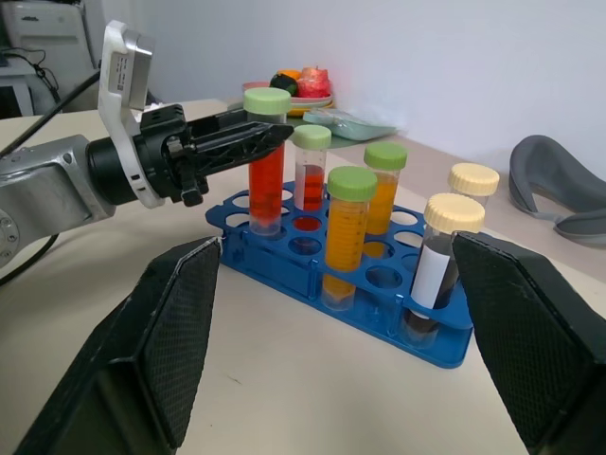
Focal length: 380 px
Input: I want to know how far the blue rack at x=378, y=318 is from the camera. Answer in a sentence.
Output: The blue rack at x=378, y=318 has a depth from the camera of 286 mm.
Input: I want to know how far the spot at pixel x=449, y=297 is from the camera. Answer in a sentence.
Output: The spot at pixel x=449, y=297 has a depth from the camera of 252 mm.
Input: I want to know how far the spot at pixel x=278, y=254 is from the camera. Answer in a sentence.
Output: The spot at pixel x=278, y=254 has a depth from the camera of 310 mm.
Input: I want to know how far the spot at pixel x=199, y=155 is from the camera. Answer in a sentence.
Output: The spot at pixel x=199, y=155 has a depth from the camera of 241 mm.
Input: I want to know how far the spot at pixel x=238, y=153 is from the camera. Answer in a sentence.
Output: The spot at pixel x=238, y=153 has a depth from the camera of 250 mm.
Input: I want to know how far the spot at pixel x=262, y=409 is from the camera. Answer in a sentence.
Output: The spot at pixel x=262, y=409 has a depth from the camera of 231 mm.
